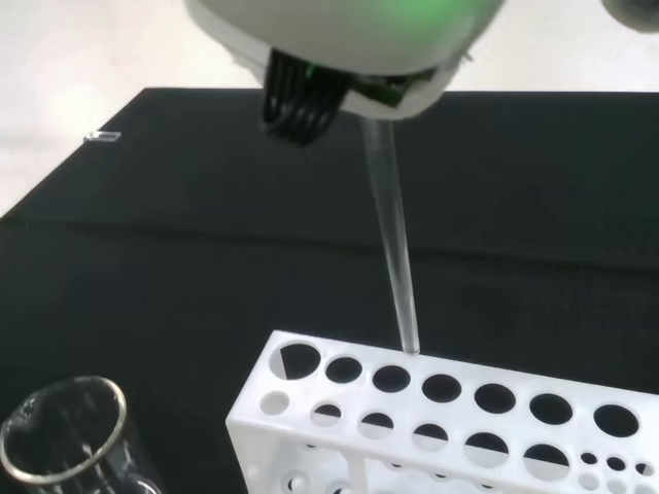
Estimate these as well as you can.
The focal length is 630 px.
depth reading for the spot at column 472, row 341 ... 49 cm
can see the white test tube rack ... YES
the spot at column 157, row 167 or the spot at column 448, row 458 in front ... The spot at column 448, row 458
